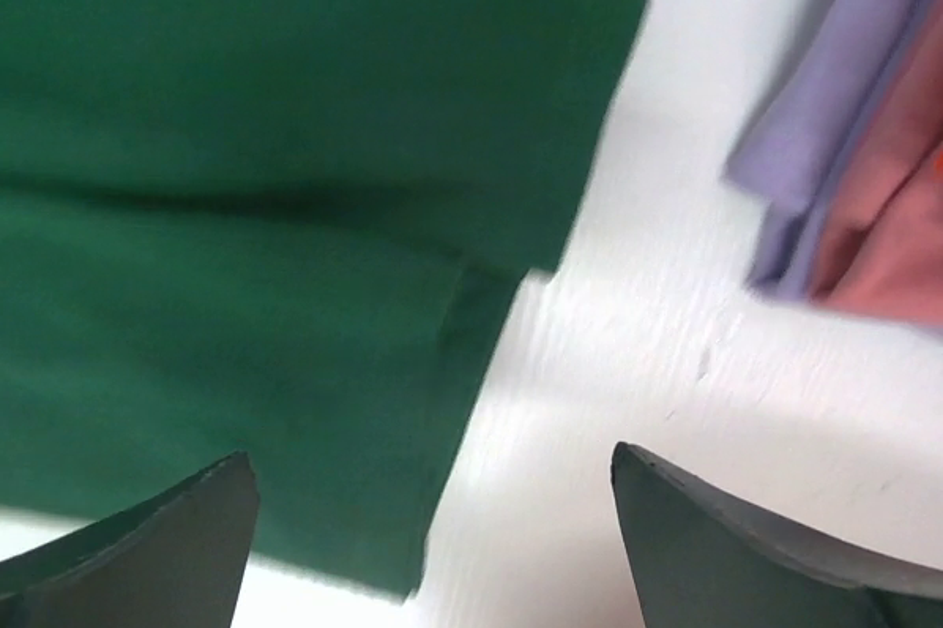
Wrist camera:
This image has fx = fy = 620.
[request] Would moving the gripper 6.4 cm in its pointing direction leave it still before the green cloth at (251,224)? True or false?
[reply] true
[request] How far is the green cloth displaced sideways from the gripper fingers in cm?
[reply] left by 6
